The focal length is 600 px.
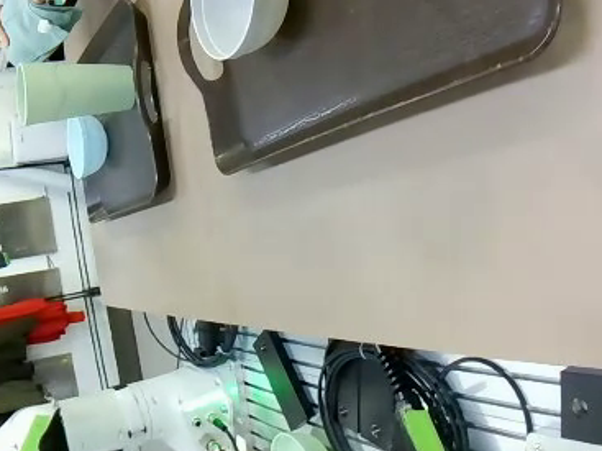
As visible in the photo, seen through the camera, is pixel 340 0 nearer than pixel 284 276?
Yes

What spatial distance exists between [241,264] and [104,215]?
0.436 m

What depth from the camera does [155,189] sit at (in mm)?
744

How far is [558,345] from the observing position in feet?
1.036

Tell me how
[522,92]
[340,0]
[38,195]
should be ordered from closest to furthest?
[522,92], [340,0], [38,195]

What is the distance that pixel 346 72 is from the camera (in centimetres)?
43.1

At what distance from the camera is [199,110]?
65.0cm

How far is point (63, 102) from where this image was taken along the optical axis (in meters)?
0.737

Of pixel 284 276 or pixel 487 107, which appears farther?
pixel 284 276

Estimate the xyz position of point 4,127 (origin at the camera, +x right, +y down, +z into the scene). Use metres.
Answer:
(-2.145, -0.748, 3.934)

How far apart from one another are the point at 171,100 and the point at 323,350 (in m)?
0.377

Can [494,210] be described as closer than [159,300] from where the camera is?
Yes

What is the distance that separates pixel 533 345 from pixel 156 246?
605 mm

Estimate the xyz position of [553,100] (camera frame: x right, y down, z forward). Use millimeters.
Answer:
(138, -68, 299)

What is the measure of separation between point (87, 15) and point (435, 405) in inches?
33.71

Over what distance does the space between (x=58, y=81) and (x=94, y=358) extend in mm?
3881

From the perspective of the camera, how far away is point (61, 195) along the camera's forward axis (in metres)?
4.196

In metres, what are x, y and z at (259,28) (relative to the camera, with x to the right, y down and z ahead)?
(-0.029, -0.151, 0.441)

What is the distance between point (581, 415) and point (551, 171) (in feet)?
0.807

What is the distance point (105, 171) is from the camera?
3.116 feet

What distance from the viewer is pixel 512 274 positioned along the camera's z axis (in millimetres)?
341

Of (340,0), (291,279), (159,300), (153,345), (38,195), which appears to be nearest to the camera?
(340,0)

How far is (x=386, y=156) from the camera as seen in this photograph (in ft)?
1.369
